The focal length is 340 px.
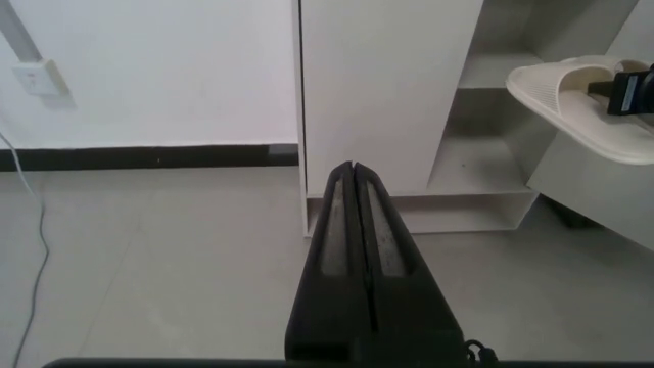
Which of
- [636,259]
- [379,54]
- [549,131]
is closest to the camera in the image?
[379,54]

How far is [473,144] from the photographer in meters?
0.739

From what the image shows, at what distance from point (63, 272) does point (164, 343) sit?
0.280 metres

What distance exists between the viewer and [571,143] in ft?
1.833

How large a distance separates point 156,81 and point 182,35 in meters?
0.122

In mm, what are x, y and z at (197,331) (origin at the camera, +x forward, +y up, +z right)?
(594, -258, -224)

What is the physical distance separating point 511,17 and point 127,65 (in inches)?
31.20

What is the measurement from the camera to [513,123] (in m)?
0.702

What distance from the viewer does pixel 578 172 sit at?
57.8cm

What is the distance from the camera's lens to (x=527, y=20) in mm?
646

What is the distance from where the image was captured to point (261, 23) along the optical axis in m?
0.652

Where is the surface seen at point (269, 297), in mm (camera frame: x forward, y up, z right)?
(640, -212, -104)

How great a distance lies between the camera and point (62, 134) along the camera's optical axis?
2.570ft

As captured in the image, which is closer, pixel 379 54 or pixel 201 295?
pixel 379 54

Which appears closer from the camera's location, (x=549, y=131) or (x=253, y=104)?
(x=549, y=131)

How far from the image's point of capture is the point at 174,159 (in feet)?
2.758

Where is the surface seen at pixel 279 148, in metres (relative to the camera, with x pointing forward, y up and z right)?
(0.847, 0.099, -0.111)

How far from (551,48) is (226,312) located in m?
0.758

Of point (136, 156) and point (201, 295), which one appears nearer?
point (201, 295)

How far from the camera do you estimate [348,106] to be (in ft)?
1.654

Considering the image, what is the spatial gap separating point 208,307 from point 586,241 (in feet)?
2.743

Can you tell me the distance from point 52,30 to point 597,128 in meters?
0.887

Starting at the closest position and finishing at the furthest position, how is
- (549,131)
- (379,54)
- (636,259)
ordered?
(379,54)
(549,131)
(636,259)
